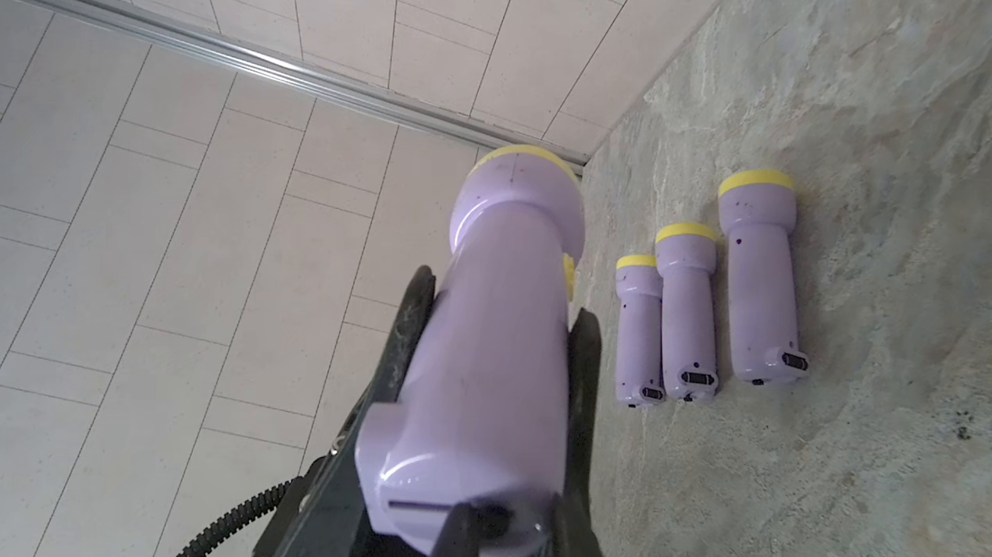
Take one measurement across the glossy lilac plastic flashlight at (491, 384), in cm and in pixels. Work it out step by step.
Real size ≈ 11.3 cm
Opposite edges: (421, 552), (576, 182)
Size in the image = √((576 − 421)² + (552 − 182)²) = 401 px
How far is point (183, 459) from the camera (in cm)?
62.8
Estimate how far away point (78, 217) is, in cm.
67.0
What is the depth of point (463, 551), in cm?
7.9
